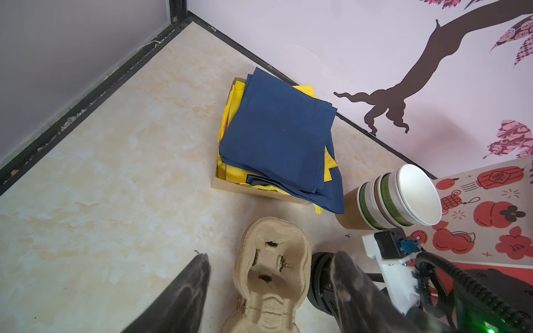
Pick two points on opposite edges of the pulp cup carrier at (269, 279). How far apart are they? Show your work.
Real span: about 10.7 cm
Opposite edges: (234, 272), (308, 288)
Apparent span = sqrt((308 - 234)^2 + (288 - 272)^2) = 76 px
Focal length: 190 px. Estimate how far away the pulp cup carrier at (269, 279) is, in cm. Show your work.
Depth = focal length * real span / apparent span = 190 * 10.7 / 76 = 26.7 cm
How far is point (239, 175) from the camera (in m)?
0.328
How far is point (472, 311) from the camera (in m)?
0.154
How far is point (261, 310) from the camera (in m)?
0.231
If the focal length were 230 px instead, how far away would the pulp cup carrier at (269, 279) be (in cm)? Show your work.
Depth = focal length * real span / apparent span = 230 * 10.7 / 76 = 32.4 cm
